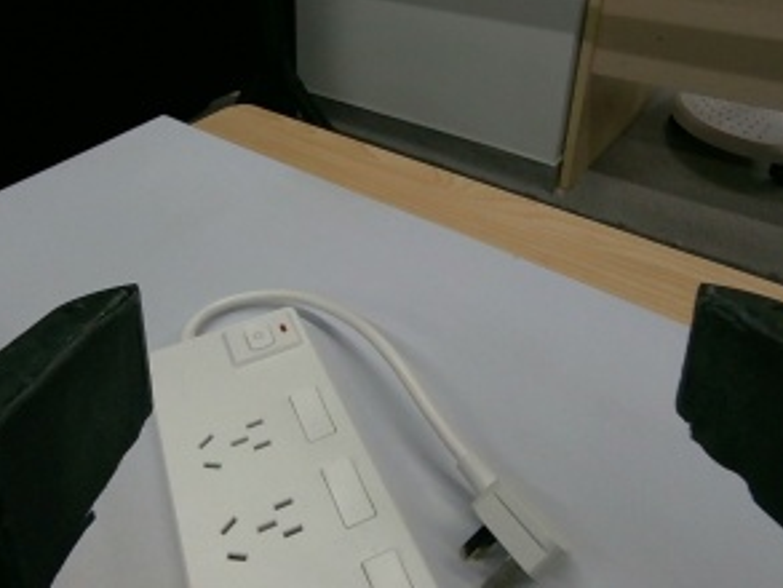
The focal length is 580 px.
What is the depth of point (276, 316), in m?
0.324
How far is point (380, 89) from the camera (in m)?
1.701
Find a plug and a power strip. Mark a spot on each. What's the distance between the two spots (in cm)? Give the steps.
Plug: at (514, 530), depth ≈ 21.7 cm
Power strip: at (287, 514), depth ≈ 23.6 cm
Offset across the image ≈ 8.7 cm
Depth offset = 23.6 − 21.7 = 1.9 cm
Total distance = √(offset across the image² + depth offset²) = √(8.7² + 1.9²) = 8.9 cm
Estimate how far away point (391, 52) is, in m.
1.613
